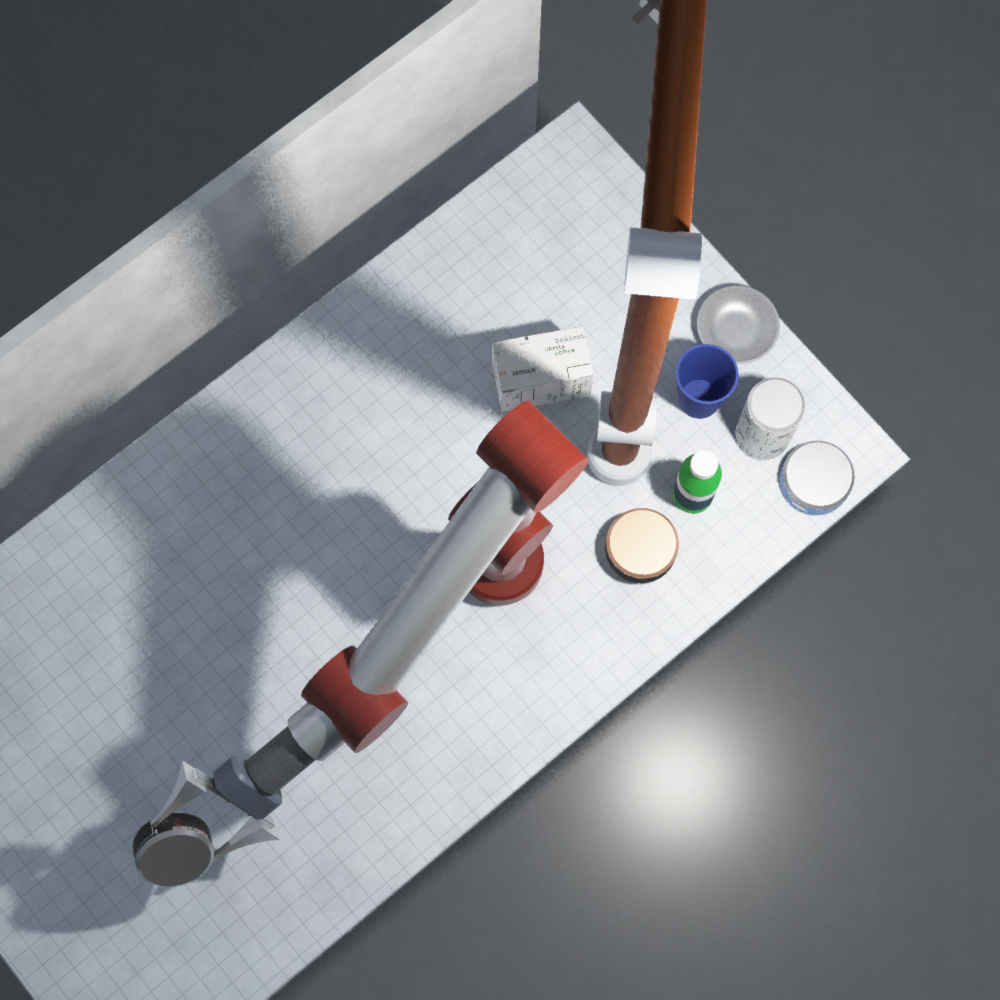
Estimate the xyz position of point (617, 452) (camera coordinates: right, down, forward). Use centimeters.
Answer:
(13.6, -5.5, 224.8)

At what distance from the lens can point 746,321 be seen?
237.8 cm

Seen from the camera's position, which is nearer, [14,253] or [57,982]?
[57,982]

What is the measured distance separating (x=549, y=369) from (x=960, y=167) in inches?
45.21

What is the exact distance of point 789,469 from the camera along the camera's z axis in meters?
2.297

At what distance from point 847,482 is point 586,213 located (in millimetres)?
468

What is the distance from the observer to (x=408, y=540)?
2.309 m

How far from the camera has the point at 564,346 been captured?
2290 millimetres

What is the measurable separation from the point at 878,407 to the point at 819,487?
770 mm

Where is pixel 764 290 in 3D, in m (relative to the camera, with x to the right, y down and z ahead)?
(0.417, -0.330, 3.070)

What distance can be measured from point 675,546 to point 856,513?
78.2cm

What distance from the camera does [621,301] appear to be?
2388 millimetres

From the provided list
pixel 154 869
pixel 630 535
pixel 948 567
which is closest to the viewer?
pixel 154 869

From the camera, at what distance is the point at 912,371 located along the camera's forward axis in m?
3.036

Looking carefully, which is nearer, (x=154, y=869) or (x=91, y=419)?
(x=154, y=869)

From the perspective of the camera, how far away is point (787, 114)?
10.332 ft

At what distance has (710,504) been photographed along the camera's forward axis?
7.601ft
